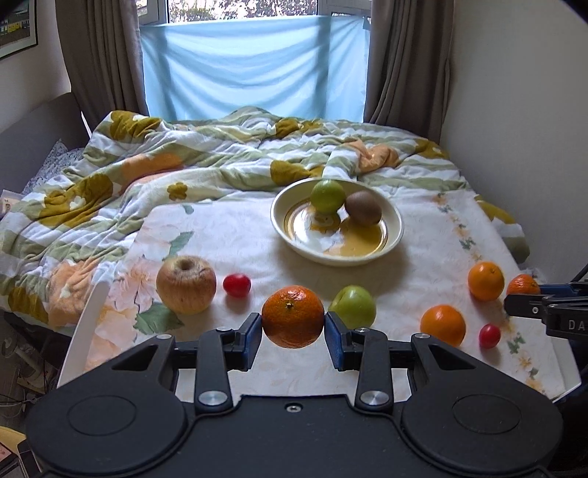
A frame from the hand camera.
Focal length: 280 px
(1) Planning a pinch grasp: is the orange seen at 293,314 narrower than the 0.015 m finger gap? Yes or no?
Solution: No.
